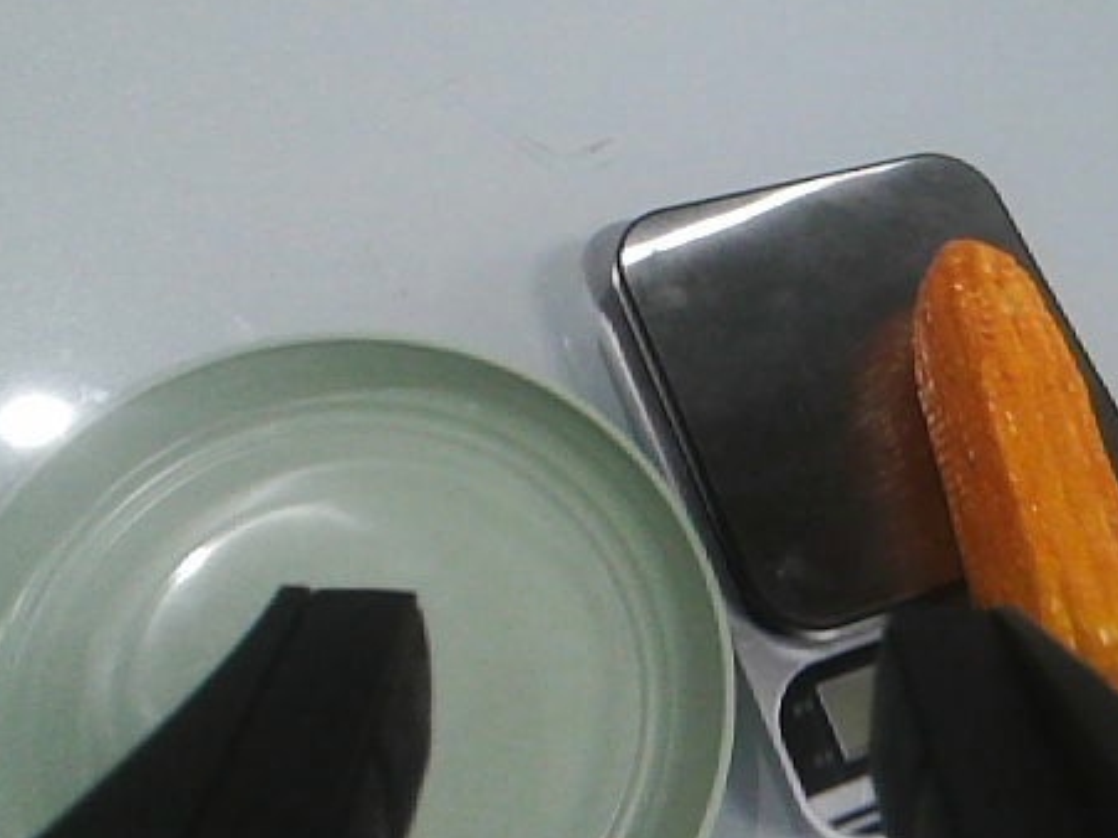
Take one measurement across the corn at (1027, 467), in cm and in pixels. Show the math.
Actual size ≈ 4.3 cm
Edge pixels: (944, 490), (1105, 447)
Size in the image = √((1105 - 944)² + (490 - 447)²) = 167 px
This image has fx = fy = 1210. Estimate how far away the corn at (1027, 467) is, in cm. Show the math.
Depth = focal length × actual size / size in the image = 1210 × 4.3 / 167 = 31.2 cm
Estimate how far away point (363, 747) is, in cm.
9.0
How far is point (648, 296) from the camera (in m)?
0.357
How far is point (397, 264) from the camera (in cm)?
38.8
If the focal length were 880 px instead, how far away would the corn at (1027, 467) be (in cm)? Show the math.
Depth = focal length × actual size / size in the image = 880 × 4.3 / 167 = 22.7 cm
